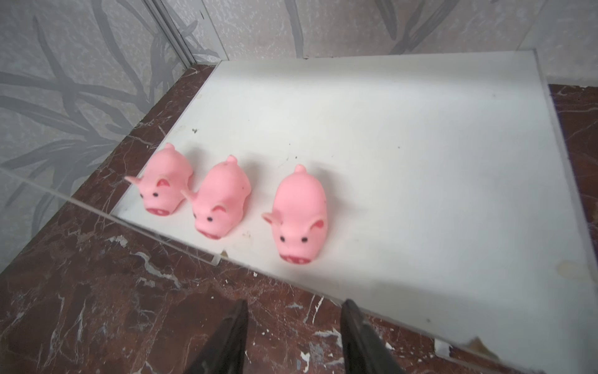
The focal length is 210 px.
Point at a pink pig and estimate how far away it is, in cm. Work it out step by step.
Position in the image: (297, 218)
Edge pixels: (279, 252), (320, 183)
Apparent size = √((320 − 279)² + (252 − 183)²) = 80 px
True size ≈ 4.2 cm
Distance = focal length × true size ÷ apparent size = 210 × 4.2 ÷ 80 = 11.0 cm
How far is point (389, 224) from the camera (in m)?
0.118
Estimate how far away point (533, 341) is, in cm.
8.4
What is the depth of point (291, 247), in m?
0.107
